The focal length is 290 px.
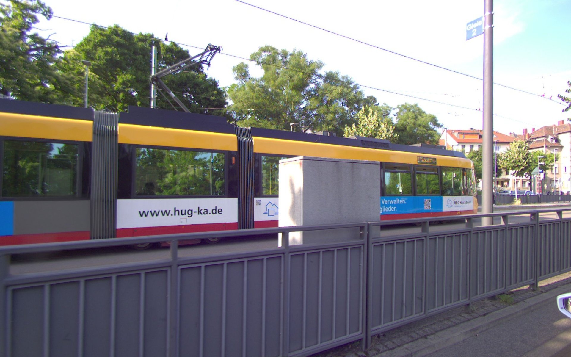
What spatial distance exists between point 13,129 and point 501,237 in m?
8.54

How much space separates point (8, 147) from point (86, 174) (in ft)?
10.8

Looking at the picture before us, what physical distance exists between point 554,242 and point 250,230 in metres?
6.60

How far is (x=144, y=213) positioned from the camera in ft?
23.1

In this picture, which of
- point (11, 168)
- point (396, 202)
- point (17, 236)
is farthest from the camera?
point (396, 202)

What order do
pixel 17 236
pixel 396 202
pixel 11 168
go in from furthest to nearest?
pixel 396 202 > pixel 11 168 > pixel 17 236

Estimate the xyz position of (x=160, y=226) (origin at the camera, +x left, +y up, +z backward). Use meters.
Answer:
(3.14, -1.09, -7.21)

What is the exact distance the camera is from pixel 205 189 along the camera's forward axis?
800 centimetres

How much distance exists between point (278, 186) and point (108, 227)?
6.08 metres

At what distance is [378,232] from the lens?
984cm

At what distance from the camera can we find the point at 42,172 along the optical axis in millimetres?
6319

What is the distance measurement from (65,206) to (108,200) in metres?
0.80

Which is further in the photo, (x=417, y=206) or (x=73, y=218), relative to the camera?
(x=417, y=206)

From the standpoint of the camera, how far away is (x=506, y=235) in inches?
133

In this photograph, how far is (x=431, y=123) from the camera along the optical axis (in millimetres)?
31208

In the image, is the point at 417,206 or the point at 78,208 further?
the point at 417,206

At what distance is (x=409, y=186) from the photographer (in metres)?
11.9

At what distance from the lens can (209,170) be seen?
10.3m

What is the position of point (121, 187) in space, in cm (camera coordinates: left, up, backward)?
(386, -16, -681)

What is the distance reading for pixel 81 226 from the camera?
6387mm

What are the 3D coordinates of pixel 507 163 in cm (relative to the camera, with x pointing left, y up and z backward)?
(-1987, 146, -2651)

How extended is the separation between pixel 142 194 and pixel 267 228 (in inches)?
135

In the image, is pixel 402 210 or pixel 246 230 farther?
pixel 402 210
